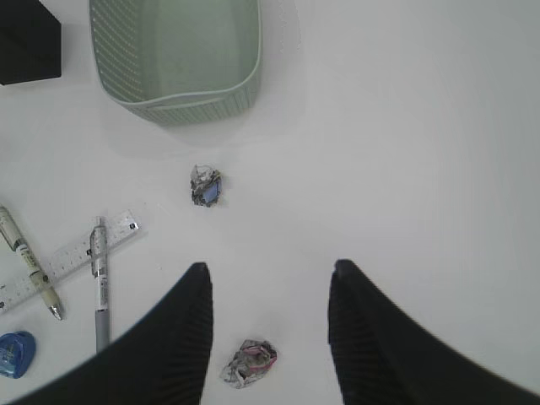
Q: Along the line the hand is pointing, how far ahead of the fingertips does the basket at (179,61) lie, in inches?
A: 15 in.
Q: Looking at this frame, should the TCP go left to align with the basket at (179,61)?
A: Yes.
